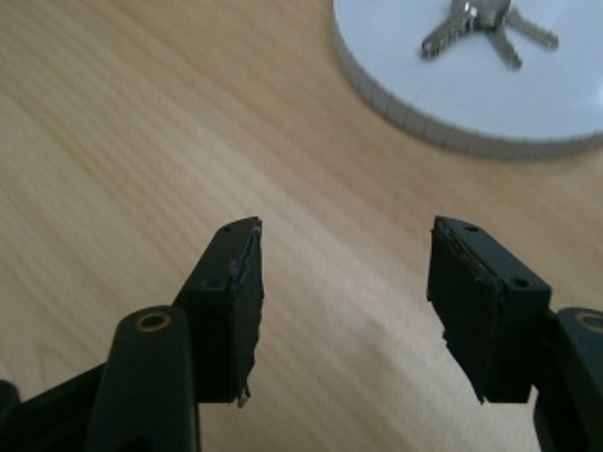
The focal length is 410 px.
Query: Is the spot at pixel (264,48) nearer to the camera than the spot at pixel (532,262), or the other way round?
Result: The spot at pixel (532,262)
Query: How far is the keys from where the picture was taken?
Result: 19.5 centimeters
